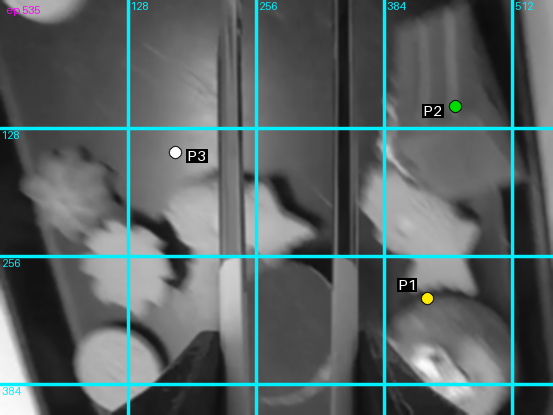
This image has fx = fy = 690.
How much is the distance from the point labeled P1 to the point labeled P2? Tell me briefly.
Best guess: 3.8 in.
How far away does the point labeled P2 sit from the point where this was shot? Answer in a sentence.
Its depth is about 8.7 in.
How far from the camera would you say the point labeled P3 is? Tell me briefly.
Roughly 12.1 in.
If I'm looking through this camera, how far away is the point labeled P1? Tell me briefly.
Close to 11.4 in.
